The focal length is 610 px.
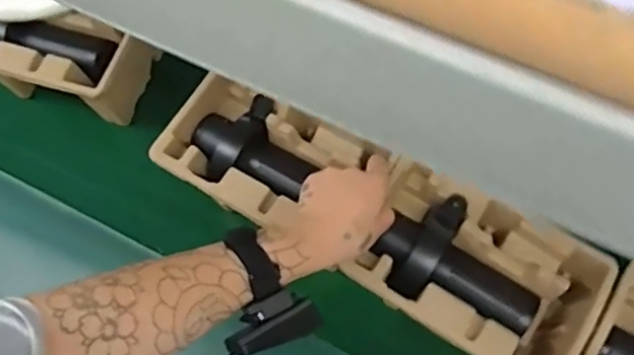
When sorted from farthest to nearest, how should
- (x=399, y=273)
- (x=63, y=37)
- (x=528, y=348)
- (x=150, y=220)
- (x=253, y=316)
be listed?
(x=150, y=220) → (x=63, y=37) → (x=528, y=348) → (x=399, y=273) → (x=253, y=316)

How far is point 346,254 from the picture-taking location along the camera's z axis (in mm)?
524

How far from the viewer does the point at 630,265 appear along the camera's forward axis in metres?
0.560

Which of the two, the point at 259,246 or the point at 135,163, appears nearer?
the point at 259,246

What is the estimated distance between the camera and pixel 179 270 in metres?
0.431

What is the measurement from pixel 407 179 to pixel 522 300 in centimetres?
16.6

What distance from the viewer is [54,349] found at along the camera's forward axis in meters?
0.367

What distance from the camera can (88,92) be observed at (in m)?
0.654

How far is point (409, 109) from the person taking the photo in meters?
0.939

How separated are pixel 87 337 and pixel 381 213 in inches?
10.98

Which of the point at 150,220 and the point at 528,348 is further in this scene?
the point at 150,220

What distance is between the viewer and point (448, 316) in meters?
0.557

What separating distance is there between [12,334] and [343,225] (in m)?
0.267

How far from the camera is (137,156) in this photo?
772 mm

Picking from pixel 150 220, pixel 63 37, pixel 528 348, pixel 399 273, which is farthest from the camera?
pixel 150 220

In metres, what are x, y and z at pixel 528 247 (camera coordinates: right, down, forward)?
(0.210, 0.070, 0.601)

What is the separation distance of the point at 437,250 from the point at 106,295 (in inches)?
12.42

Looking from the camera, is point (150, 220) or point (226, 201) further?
point (150, 220)

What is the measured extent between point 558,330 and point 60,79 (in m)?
0.581

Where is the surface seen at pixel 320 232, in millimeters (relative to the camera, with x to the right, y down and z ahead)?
(3, 47, 511)

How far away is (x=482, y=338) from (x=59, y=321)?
358 mm

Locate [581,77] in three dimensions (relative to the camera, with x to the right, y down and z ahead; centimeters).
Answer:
(3.6, -1.3, 8.2)

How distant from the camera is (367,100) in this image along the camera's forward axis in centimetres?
93.9
